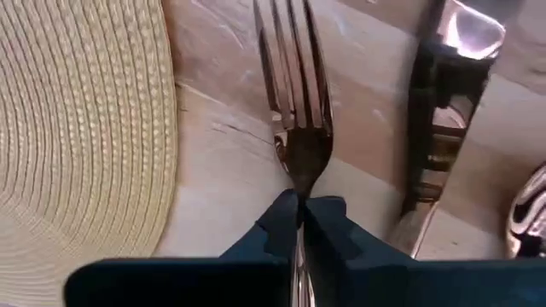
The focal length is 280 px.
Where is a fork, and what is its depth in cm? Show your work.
Position in the image: (302, 112)
Edges: (277, 153), (332, 146)
Apparent size = sqrt((332 - 277)^2 + (153 - 146)^2) = 55 px
Actual size: about 1.9 cm
Depth = focal length * actual size / apparent size = 280 * 1.9 / 55 = 9.7 cm
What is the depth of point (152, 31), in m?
0.092
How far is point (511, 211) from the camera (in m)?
0.086
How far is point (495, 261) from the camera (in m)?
0.036
